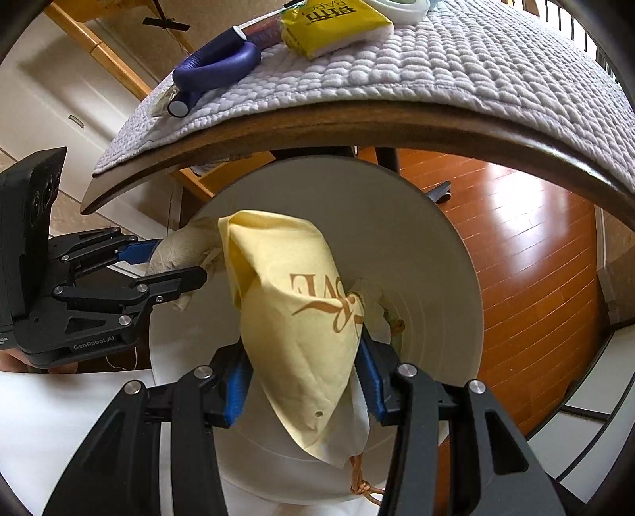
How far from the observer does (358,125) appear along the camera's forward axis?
0.250 feet

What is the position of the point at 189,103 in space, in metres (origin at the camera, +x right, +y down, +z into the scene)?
(-0.078, -0.110, 0.124)

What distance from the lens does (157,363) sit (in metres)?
0.182

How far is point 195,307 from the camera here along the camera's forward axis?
217 mm

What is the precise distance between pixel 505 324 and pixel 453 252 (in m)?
0.902

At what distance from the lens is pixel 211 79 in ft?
0.360

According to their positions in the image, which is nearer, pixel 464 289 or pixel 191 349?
pixel 464 289

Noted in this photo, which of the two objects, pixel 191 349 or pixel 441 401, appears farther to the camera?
pixel 191 349

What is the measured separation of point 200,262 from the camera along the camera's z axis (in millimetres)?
156

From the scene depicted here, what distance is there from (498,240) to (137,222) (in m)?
1.783

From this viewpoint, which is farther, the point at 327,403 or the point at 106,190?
the point at 106,190

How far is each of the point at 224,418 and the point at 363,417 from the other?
66mm

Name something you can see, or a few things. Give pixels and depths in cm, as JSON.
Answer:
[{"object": "yellow paper bag", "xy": [293, 302], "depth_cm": 8.0}]

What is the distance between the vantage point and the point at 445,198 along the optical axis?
0.947m

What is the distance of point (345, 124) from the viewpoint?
79mm

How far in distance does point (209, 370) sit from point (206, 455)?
0.115 ft

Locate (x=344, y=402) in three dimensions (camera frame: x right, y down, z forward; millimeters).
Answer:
(17, 59, 96)

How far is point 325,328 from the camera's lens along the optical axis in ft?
0.277
